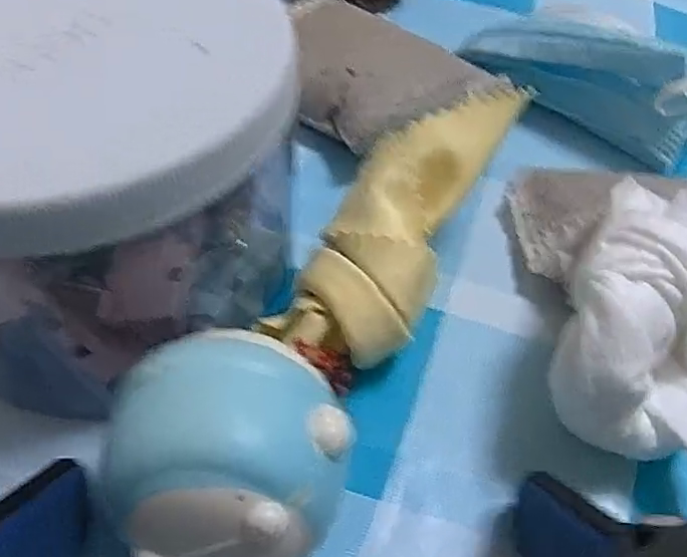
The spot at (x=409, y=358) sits 7 inches from the camera.
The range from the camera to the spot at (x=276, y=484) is 5 inches.
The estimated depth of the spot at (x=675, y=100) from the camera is 8 inches.
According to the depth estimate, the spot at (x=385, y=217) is 7 inches from the camera.
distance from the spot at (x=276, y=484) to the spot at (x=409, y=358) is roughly 3 inches
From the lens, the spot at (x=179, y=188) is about 5 inches away.
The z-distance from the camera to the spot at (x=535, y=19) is 9 inches.
